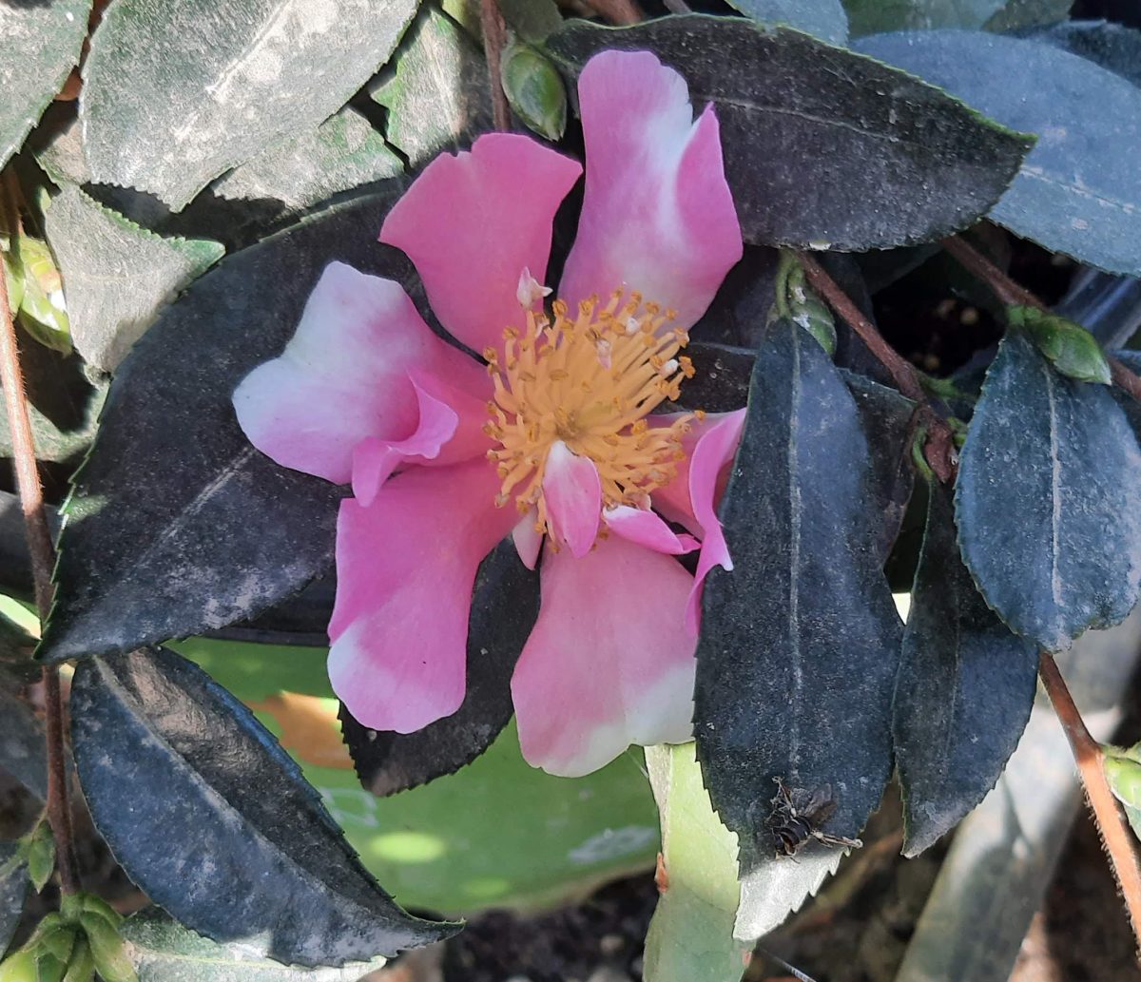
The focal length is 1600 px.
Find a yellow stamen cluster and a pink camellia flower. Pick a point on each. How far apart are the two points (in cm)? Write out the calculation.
Yellow stamen cluster: pixel (589, 399), depth ≈ 16.9 cm
Pink camellia flower: pixel (525, 422), depth ≈ 16.6 cm
Gap across the image ≈ 0.7 cm
Depth gap = 16.9 − 16.6 = 0.3 cm
Total distance = √(gap across the image² + depth gap²) = √(0.7² + 0.3²) = 0.8 cm
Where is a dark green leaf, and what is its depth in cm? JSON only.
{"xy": [794, 627], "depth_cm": 15.6}
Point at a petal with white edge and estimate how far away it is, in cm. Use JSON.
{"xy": [650, 190], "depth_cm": 15.9}
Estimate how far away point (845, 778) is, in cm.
15.7
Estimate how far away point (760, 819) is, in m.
0.15
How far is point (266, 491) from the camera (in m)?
0.15
